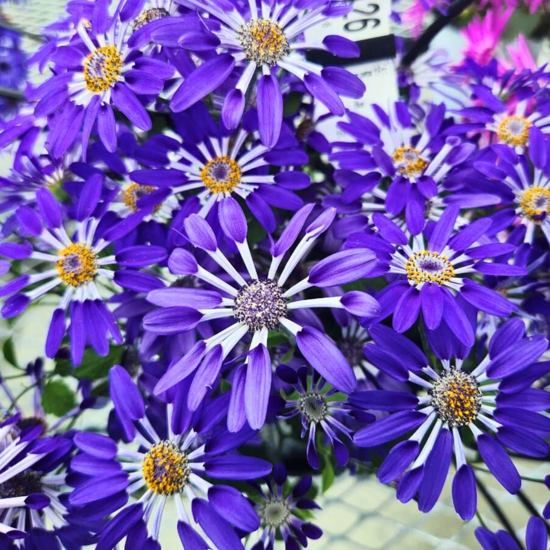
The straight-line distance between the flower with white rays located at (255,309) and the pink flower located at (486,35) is 15.0 centimeters.
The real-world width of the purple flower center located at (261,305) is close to 1.2 centimeters.
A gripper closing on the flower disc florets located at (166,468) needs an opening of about 1.1 centimeters.
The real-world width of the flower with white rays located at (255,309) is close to 5.4 centimeters.
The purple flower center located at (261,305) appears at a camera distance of 19.2 centimeters.
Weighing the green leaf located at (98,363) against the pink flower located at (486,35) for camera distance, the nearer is the green leaf.
